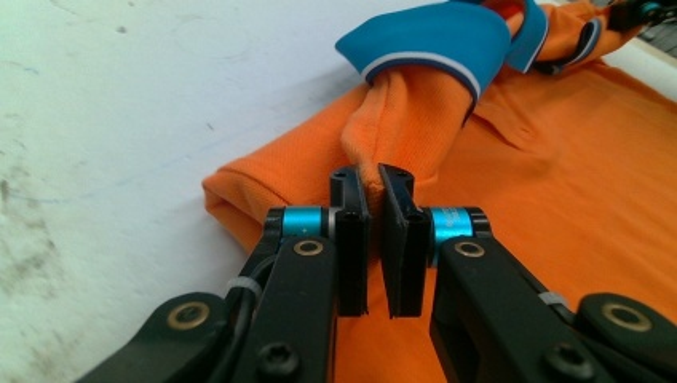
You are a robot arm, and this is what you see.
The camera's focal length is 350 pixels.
How far does the camera sit from the spot at pixel 2,174?
14.2 cm
How far does the camera sit from the spot at pixel 502,200?
20.2 cm
How far does the camera sit from the spot at pixel 438,324?
7.7 cm
How far does the camera sit from the spot at pixel 126,144?
16.6 cm
How far does the camera sit from the spot at pixel 374,75?
18.3 cm
How far does the camera sit from the spot at pixel 241,305?
6.3 cm
Tell me how far it is between the spot at pixel 241,305 and the spot at pixel 126,144.
14.0 cm
Find the depth of the spot at pixel 537,238.
19.0 cm
